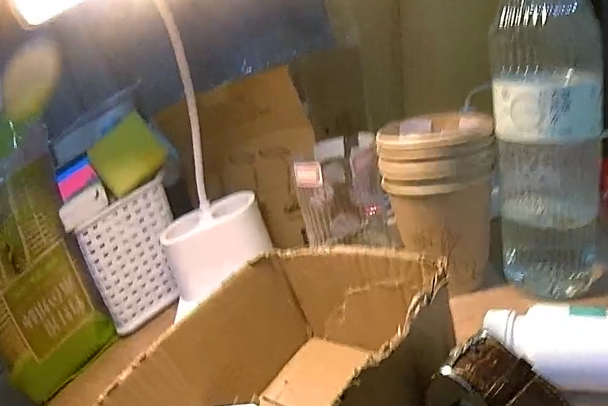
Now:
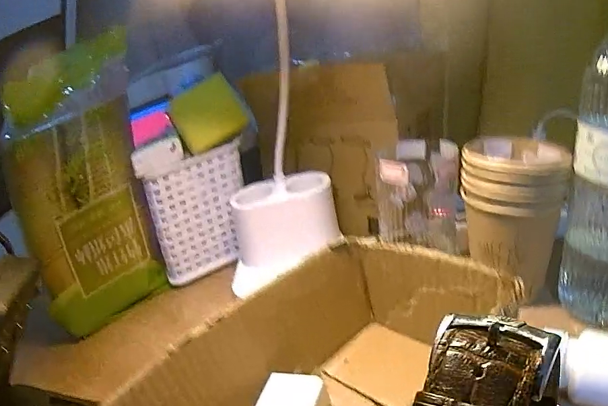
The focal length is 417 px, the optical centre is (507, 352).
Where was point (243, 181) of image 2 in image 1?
[172, 216]
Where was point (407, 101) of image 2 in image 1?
[321, 102]
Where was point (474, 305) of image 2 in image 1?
[403, 297]
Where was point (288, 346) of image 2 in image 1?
[223, 378]
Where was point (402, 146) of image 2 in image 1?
[320, 148]
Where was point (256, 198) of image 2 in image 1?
[184, 230]
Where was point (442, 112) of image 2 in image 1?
[363, 109]
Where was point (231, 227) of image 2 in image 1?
[166, 265]
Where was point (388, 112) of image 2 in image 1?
[301, 116]
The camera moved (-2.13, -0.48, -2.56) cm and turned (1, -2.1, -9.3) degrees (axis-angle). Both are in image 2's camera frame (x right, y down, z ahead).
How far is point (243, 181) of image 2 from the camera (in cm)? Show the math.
Same point in image 1: (172, 216)
Lens distortion: too large to triangulate
Estimated depth ≈ 30.9 cm
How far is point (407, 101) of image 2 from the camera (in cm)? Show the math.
Same point in image 1: (321, 102)
Lens distortion: too large to triangulate
Estimated depth ≈ 29.5 cm
